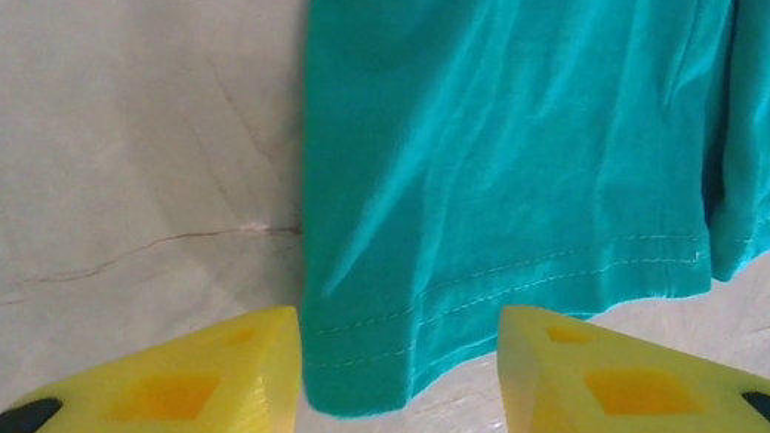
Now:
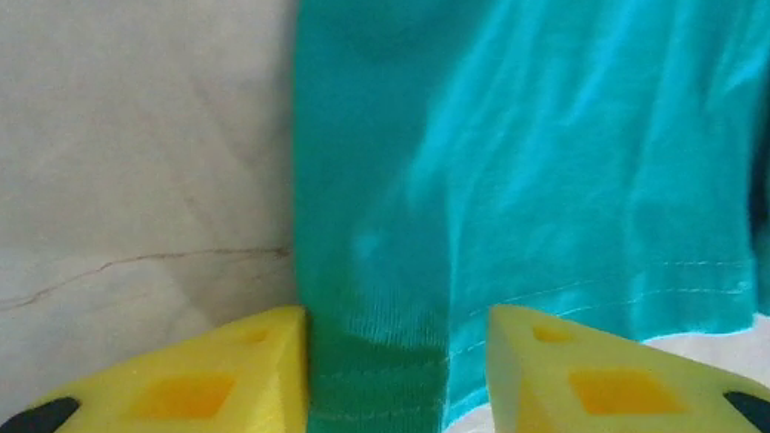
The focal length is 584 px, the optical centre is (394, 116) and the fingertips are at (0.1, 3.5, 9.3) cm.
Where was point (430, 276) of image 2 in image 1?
[418, 250]
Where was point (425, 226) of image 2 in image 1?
[414, 208]
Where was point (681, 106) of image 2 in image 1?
[641, 99]
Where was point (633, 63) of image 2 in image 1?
[596, 62]
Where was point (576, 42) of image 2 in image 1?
[545, 47]
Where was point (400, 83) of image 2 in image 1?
[392, 88]
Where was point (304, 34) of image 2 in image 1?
[312, 50]
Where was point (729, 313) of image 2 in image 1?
[687, 279]
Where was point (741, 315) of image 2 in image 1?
[698, 280]
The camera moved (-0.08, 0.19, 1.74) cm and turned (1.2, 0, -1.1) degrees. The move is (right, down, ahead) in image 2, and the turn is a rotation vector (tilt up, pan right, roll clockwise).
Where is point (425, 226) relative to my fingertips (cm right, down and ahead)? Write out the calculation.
Same point in image 1: (414, 208)
Lens distortion: small, but there's too little parallax to triangulate reliably
Depth ≈ 9.2 cm
Right of the camera = (x - centre x) * depth / focal length = (425 - 394) * 9.2 / 584 = 0.5 cm
Down from the camera = (y - centre y) * depth / focal length = (226 - 116) * 9.2 / 584 = 1.7 cm
Offset = (right, down, depth) - fingertips = (0.5, 1.7, 9.2) - (0.1, 3.5, 9.3) = (0.4, -1.8, -0.1) cm
Between the fingers? maybe
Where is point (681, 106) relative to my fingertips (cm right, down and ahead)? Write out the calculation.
Same point in image 1: (641, 99)
Lens distortion: small
With the camera's turn undone = (641, 99) rotated by (-1.2, 0, 1.1) degrees = (641, 116)
Parallax in x = 641 - 681 = -40 px
Pixels from centre = 641 - 394 = 247 px
Depth = (focal length * move right - pixels from centre * move ahead) / parallax = (584 * (-0.08) - 247 * 1.74) / (-40) = (-46.72 - 429.78) / (-40) = -476.5 / (-40) = 11.9 cm
Right of the camera = (x - centre x) * depth / focal length = (681 - 394) * 11.9 / 584 = 5.8 cm
Down from the camera = (y - centre y) * depth / focal length = (106 - 116) * 11.9 / 584 = -0.2 cm
Offset = (right, down, depth) - fingertips = (5.8, -0.2, 11.9) - (0.1, 3.5, 9.3) = (5.7, -3.7, 2.6) cm
Between the fingers? no
